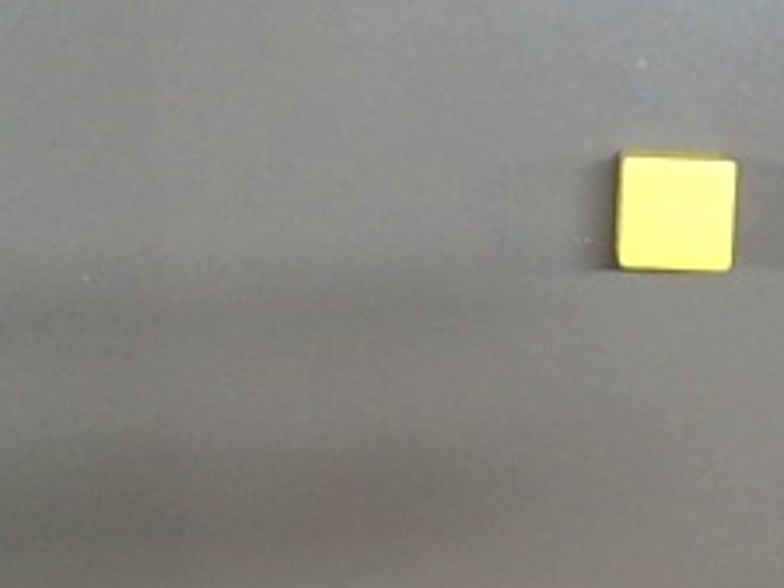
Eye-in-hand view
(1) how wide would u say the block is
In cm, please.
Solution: Around 6.0 centimeters
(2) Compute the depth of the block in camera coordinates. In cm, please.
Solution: Around 61.7 centimeters
